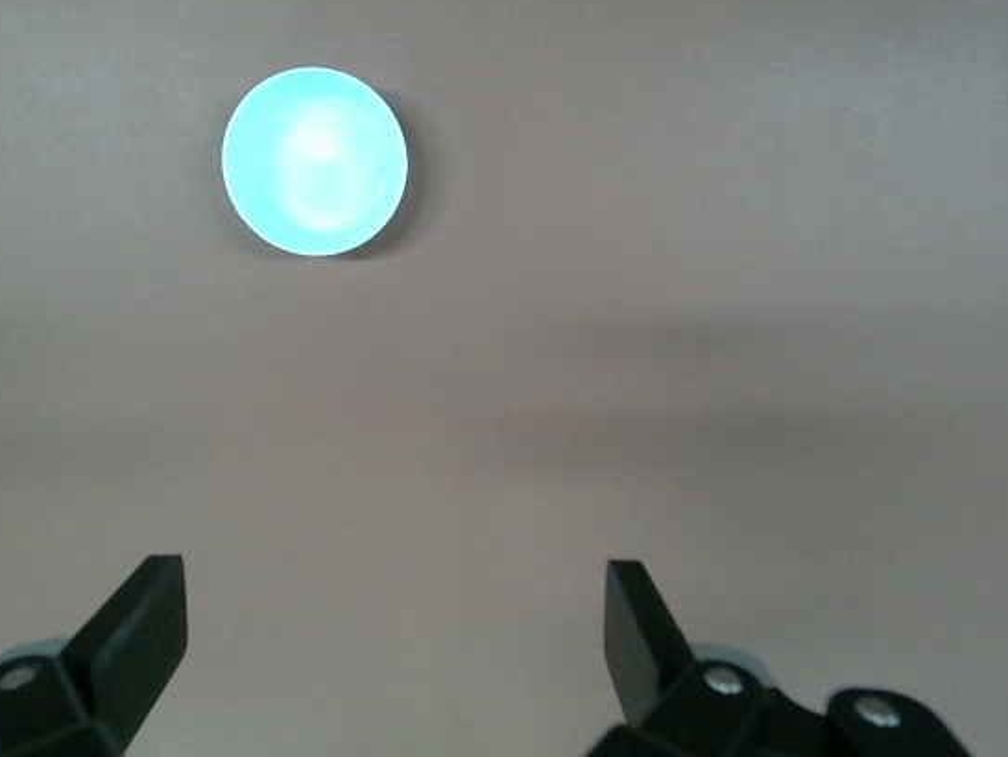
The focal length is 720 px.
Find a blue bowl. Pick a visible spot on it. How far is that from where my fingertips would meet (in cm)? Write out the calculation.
Where the fingertips would meet: pixel (402, 577), depth ≈ 16.4 cm
Blue bowl: pixel (312, 159), depth ≈ 49.7 cm
Ahead = object depth - fingertip depth = 49.7 - 16.4 = 33.3 cm
Right of the fingertips ≈ -8.4 cm
Down from the fingertips ≈ -16.9 cm
Straight-line distance = √(ahead² + right² + down²) = √(33.3² + (-8.4)² + (-16.9)²) = 38.3 cm
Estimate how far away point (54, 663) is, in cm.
11.0
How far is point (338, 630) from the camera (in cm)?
56.2
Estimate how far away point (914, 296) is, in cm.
52.1
